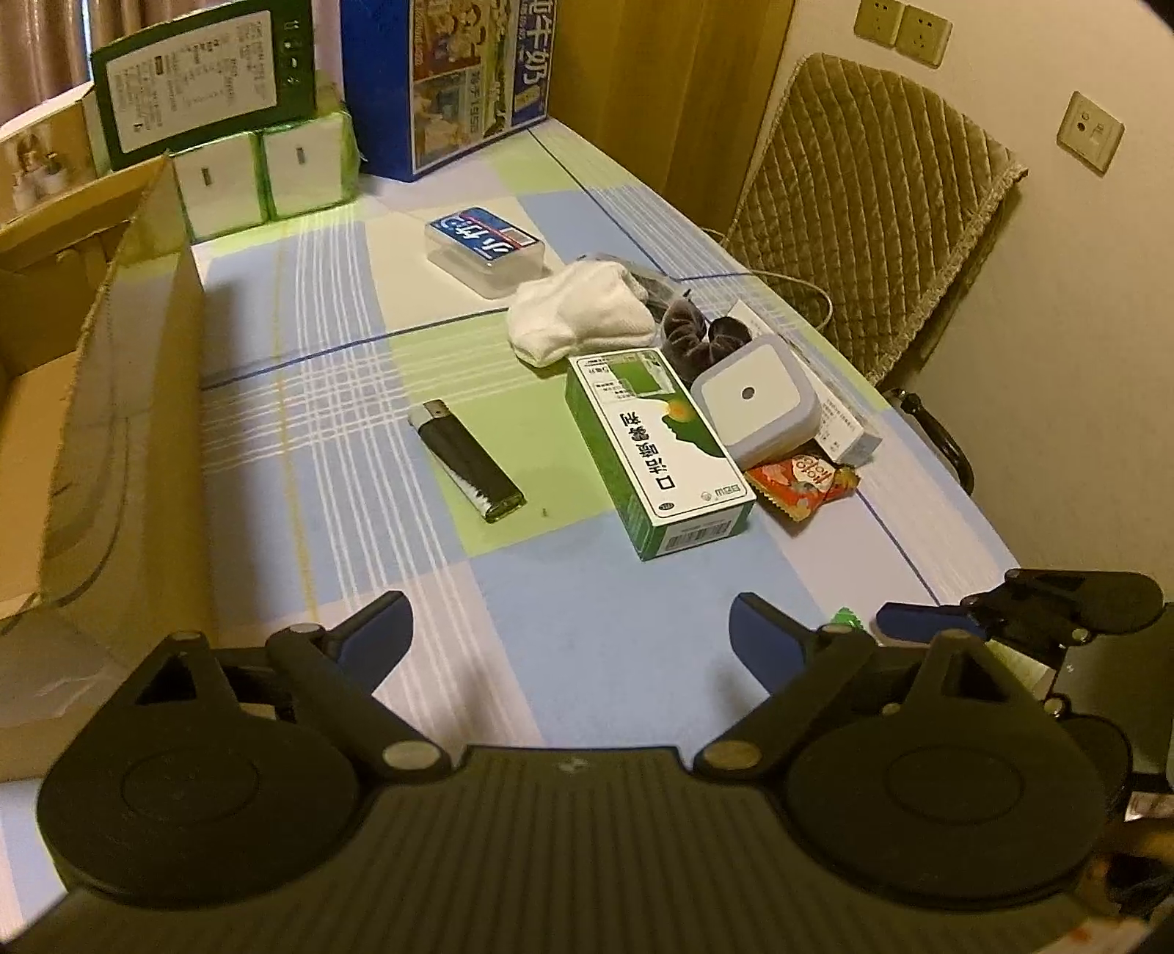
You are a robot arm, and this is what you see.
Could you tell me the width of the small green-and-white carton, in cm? 6.1 centimetres
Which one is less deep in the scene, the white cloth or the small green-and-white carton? the small green-and-white carton
